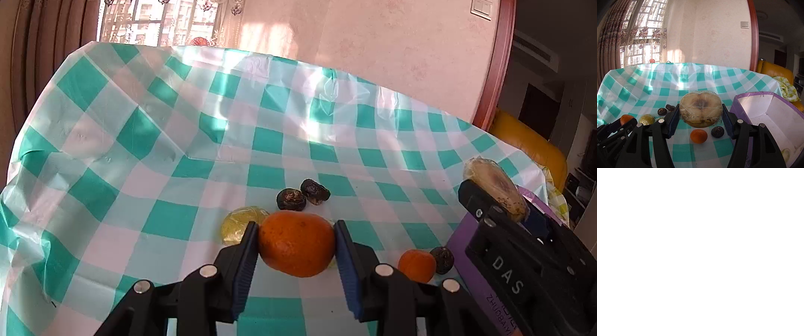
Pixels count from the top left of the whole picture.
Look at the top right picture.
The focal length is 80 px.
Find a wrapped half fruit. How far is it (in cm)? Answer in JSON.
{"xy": [701, 103], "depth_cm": 10.5}
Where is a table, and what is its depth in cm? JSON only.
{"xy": [635, 90], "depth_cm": 32.0}
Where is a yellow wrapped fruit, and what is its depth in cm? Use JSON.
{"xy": [646, 119], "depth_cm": 20.3}
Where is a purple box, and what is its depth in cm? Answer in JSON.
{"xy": [749, 102], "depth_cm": 24.5}
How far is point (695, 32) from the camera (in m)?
0.954
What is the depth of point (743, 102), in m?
0.237
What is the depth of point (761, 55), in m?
3.125
